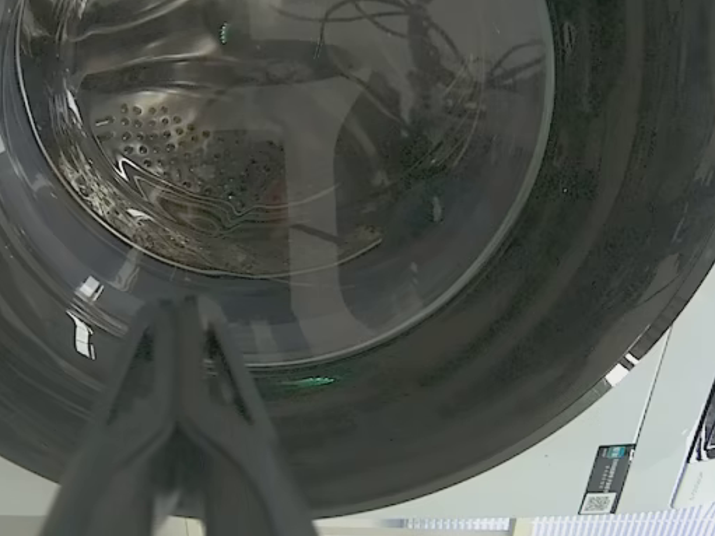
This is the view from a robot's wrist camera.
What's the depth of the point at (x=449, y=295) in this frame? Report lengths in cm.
roughly 38.1 cm

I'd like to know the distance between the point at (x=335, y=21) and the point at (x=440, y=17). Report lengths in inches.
roughly 1.9 in

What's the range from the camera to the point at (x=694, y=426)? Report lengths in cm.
roughly 46.3 cm

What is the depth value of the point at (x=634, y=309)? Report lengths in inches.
roughly 14.3 in

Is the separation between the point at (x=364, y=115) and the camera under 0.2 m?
no

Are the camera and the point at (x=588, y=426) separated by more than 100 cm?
no

